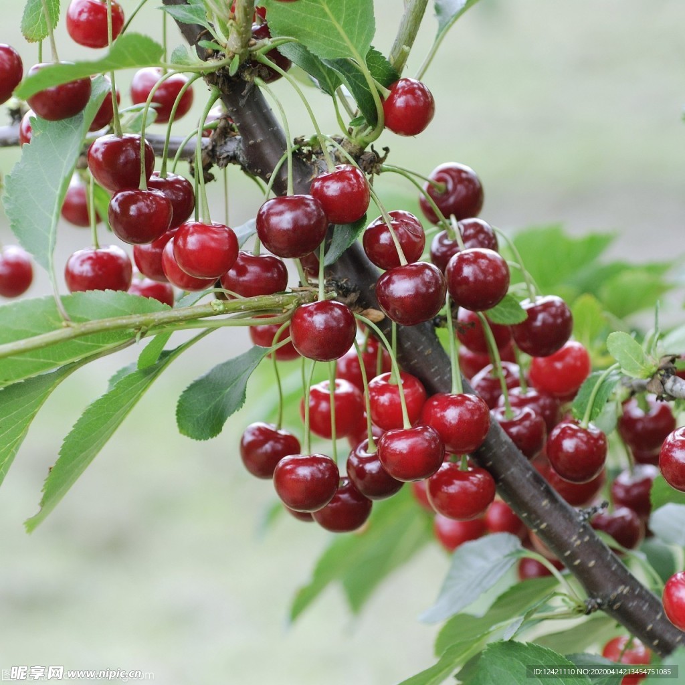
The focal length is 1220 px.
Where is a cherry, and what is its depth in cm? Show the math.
Pixel: (411, 292)
Endpoints: (378, 303), (445, 283)
Span in the image = √((445 − 378)² + (303 − 283)²) = 70 px
Actual span ≈ 1.9 cm
Depth = focal length × actual span ÷ span in the image = 1220 × 1.9 ÷ 70 = 33.1 cm
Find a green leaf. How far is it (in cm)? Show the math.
Pixel: (47, 176)
Endpoints: (23, 246), (98, 77)
Span in the image = √((98 − 23)² + (246 − 77)²) = 185 px
Actual span ≈ 5.0 cm
Depth = focal length × actual span ÷ span in the image = 1220 × 5.0 ÷ 185 = 33.0 cm
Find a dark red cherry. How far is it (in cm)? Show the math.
Pixel: (98, 269)
Endpoints: (64, 272), (132, 267)
Span in the image = √((132 − 64)² + (272 − 267)²) = 68 px
Actual span ≈ 2.2 cm
Depth = focal length × actual span ÷ span in the image = 1220 × 2.2 ÷ 68 = 39.5 cm
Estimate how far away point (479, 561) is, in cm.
42.9
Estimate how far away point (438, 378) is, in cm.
38.0
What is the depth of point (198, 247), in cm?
33.8
